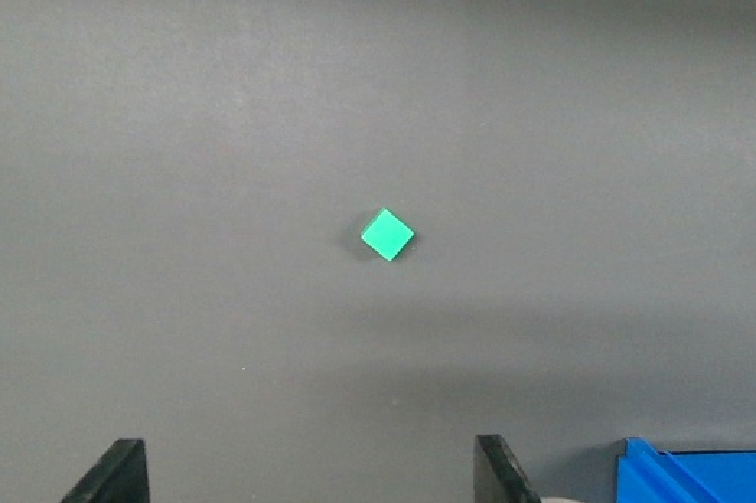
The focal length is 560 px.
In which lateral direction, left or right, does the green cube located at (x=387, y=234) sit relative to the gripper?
Looks like right.
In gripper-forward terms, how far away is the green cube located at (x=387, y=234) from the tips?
37.4 centimetres from the fingertips.
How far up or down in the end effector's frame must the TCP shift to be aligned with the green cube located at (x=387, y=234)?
Move the gripper 5.7 centimetres up.
